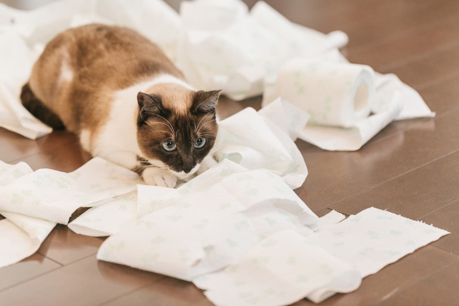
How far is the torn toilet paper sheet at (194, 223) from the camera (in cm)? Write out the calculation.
Edge pixels: (102, 259), (276, 174)
Actual span: about 21.8 cm
Span in the image = sqrt((276 - 102)^2 + (259 - 174)^2) = 194 px
Focal length: about 1090 px
Depth = focal length * actual span / span in the image = 1090 * 21.8 / 194 = 122.5 cm
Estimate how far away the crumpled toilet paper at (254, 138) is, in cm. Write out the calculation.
Edge pixels: (212, 152), (300, 152)
Actual span: about 11.2 cm
Span in the image = 300 - 212 = 88 px
Depth = focal length * actual span / span in the image = 1090 * 11.2 / 88 = 138.7 cm
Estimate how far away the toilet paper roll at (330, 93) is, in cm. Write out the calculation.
Edge pixels: (275, 87), (372, 98)
Actual span: about 13.6 cm
Span in the image = sqrt((372 - 275)^2 + (98 - 87)^2) = 98 px
Depth = focal length * actual span / span in the image = 1090 * 13.6 / 98 = 151.3 cm
